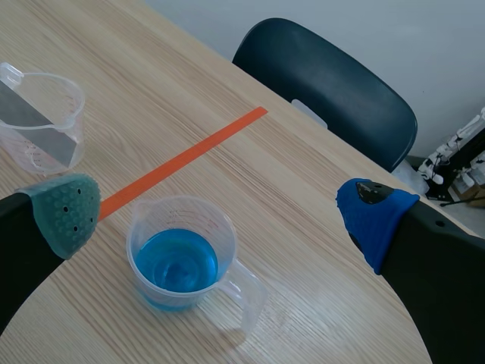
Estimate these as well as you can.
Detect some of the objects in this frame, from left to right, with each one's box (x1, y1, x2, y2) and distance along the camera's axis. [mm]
clear plastic measuring cup: [0, 63, 85, 174]; 303 mm
orange tape strip: [99, 107, 268, 221]; 350 mm
clear plastic measuring cup: [127, 196, 267, 334]; 290 mm
dark blue chair: [233, 18, 417, 171]; 637 mm

